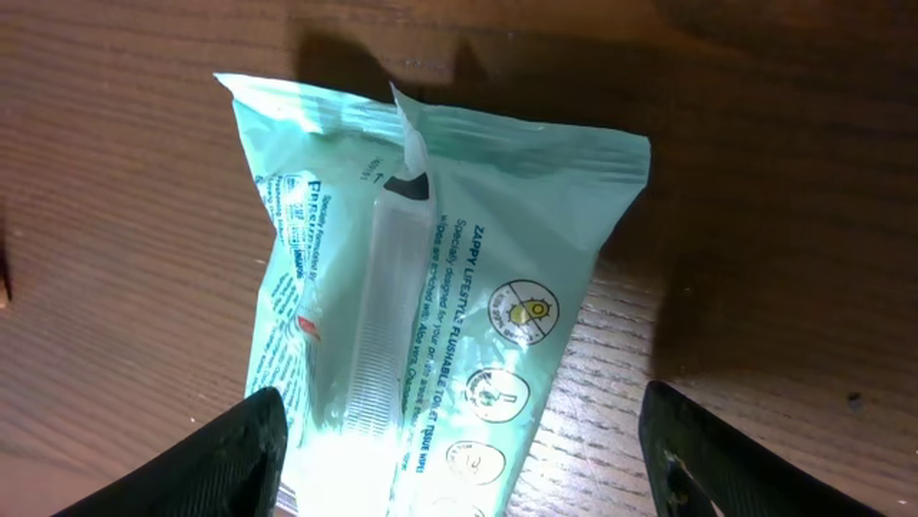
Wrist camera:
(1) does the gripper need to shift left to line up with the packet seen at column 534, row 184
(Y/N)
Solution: N.
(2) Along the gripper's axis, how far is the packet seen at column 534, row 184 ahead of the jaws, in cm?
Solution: Approximately 1 cm.
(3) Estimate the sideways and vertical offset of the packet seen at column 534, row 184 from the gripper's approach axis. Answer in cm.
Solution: Right 1 cm / up 5 cm.
